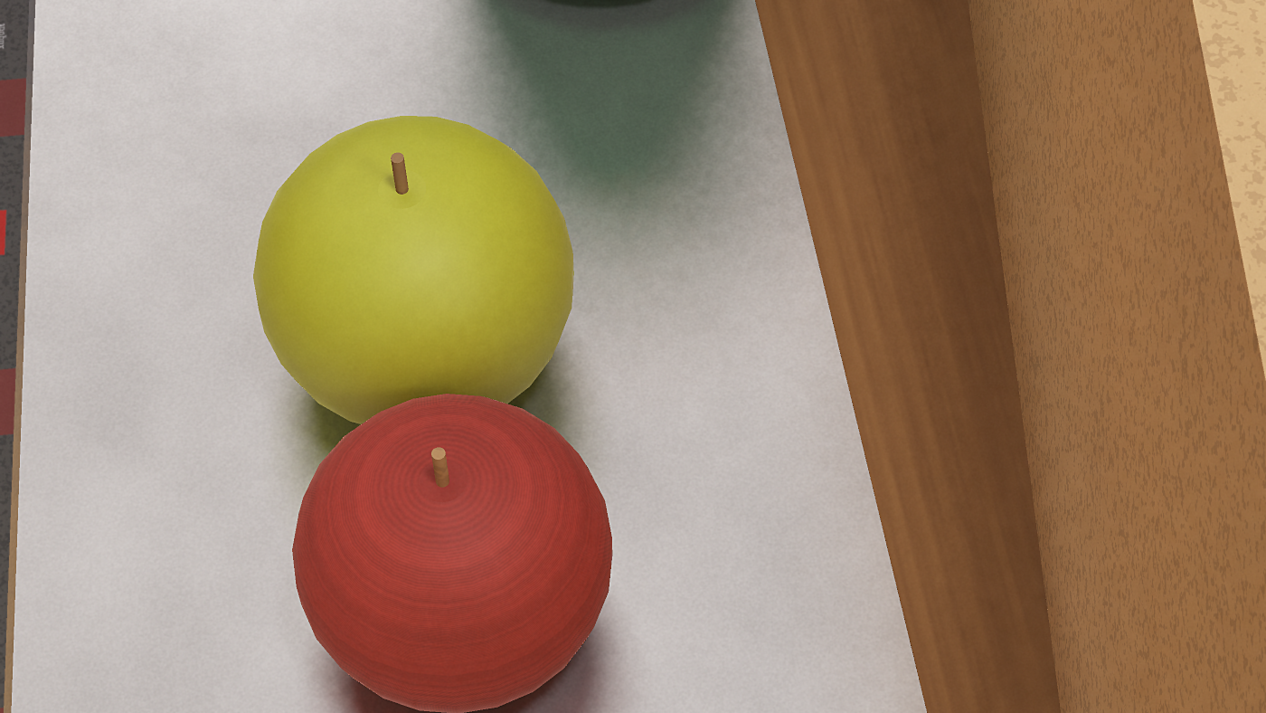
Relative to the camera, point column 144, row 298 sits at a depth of 53.6 cm.
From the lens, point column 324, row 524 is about 45.2 cm away.
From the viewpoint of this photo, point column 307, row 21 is 57.6 cm away.
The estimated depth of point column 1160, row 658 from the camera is 39.1 cm.
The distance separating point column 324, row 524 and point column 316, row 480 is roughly 1.2 cm.
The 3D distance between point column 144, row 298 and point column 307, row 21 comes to 8.3 cm.
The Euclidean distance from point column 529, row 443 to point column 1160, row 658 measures 12.6 cm.
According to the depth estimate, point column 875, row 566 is 50.0 cm from the camera.
